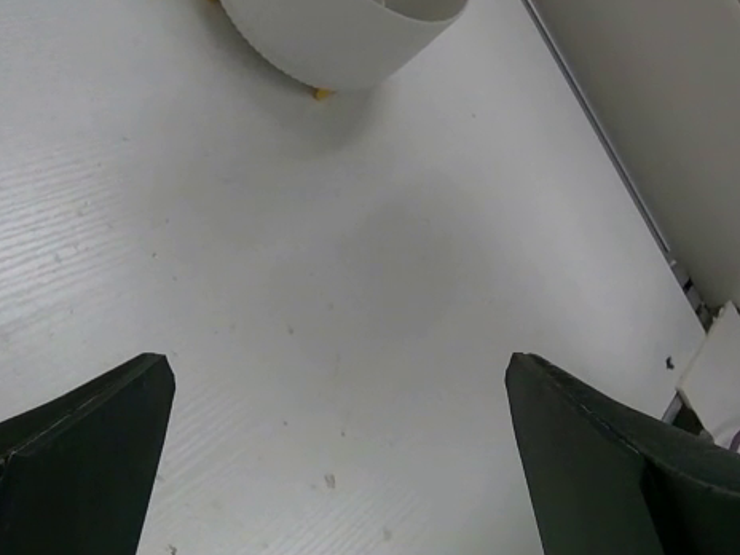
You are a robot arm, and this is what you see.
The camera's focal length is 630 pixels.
Query: I want to know how far point (359, 503) is from point (271, 423).
(A) 140 mm
(B) 32 mm
(C) 67 mm
Result: (C) 67 mm
Query: Point (267, 136) is how far from the camera?
(A) 377 mm
(B) 828 mm
Result: (A) 377 mm
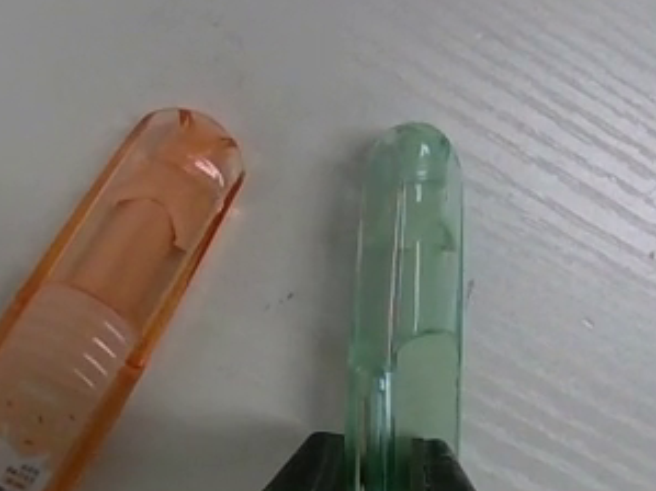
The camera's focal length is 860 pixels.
Query: I want to know how far point (385, 397) is from point (270, 90).
(A) 60 mm
(B) 42 mm
(C) 85 mm
Result: (A) 60 mm
Query: Point (650, 371) is how far from the camera?
(A) 259 mm
(B) 400 mm
(C) 168 mm
Result: (C) 168 mm
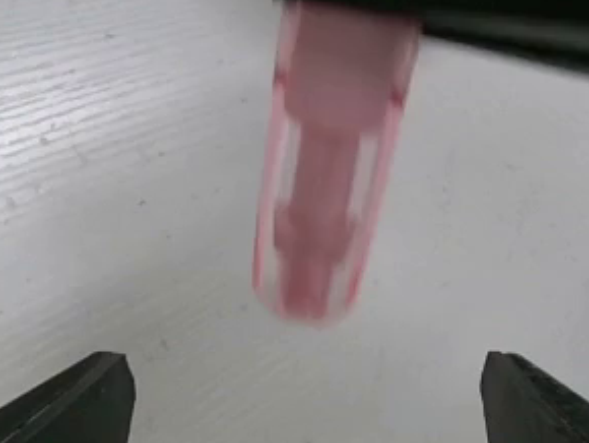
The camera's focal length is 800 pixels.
Query: I want to know how far point (256, 378) is from point (583, 112).
(A) 265 mm
(B) 83 mm
(C) 149 mm
Result: (A) 265 mm
Query: Point (256, 378) is how far from the camera?
(A) 421 mm
(B) 293 mm
Result: (B) 293 mm
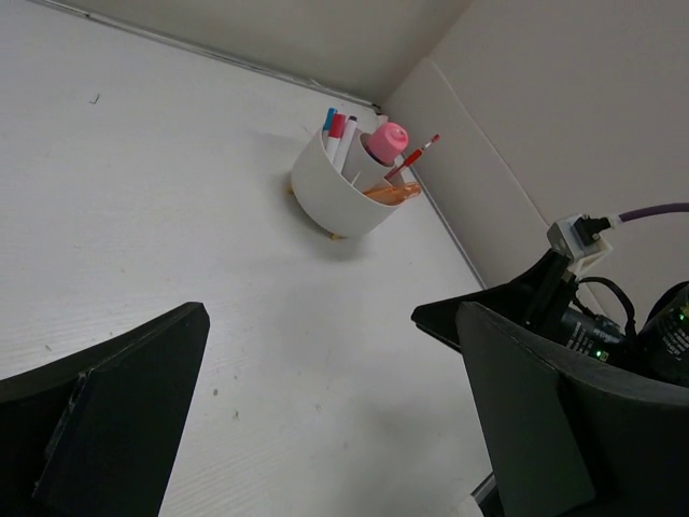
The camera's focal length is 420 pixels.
Query: I want to know how far point (341, 434) is from point (476, 444).
(A) 219 mm
(B) 461 mm
Result: (A) 219 mm
Query: Point (43, 243) is how far from the camera?
(A) 341 mm
(B) 557 mm
Result: (A) 341 mm
